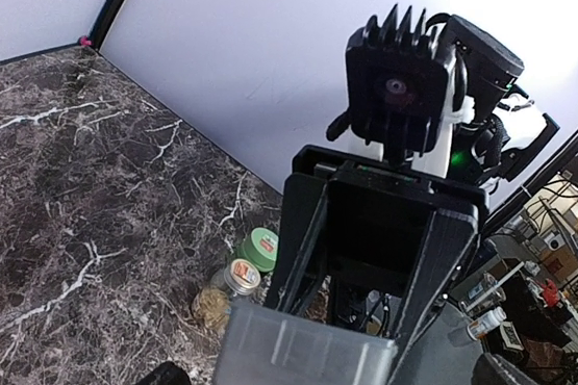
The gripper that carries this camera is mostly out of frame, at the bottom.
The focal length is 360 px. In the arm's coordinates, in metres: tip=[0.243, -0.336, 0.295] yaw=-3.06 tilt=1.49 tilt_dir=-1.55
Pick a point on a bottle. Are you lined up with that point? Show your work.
Bottle: at (255, 250)
Where the gripper would land if lowered straight down: below the image
Error right in the image ≈ 0.033 m
Error up in the image ≈ 0.261 m
Image right, in the arm's axes = (cos(yaw), sin(yaw)) = (cos(-3.06), sin(-3.06)) = (-0.997, -0.082)
Image up, in the arm's axes = (-sin(yaw), cos(yaw)) = (0.082, -0.997)
Move = error right × image right + error up × image up = 0.033 × (-0.997, -0.082) + 0.261 × (0.082, -0.997) = (-0.011, -0.263) m
Target = tip + move = (0.243, -0.336) + (-0.011, -0.263) = (0.232, -0.599) m
Distance to move = √((-0.011)² + (-0.263)²) = 0.263 m
Lined up (within 0.02 m)? 0.263 ≥ 0.02, so no
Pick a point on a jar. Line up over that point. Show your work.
Jar: at (216, 298)
Where the gripper would land if lowered straight down: below the image
Error right in the image ≈ 0.023 m
Error up in the image ≈ 0.221 m
Image right, in the arm's axes = (cos(yaw), sin(yaw)) = (cos(-3.06), sin(-3.06)) = (-0.997, -0.082)
Image up, in the arm's axes = (-sin(yaw), cos(yaw)) = (0.082, -0.997)
Move = error right × image right + error up × image up = 0.023 × (-0.997, -0.082) + 0.221 × (0.082, -0.997) = (-0.005, -0.222) m
Target = tip + move = (0.243, -0.336) + (-0.005, -0.222) = (0.238, -0.558) m
Distance to move = √((-0.005)² + (-0.222)²) = 0.222 m
Lined up before moving (within 0.02 m)? 0.222 ≥ 0.02, so no
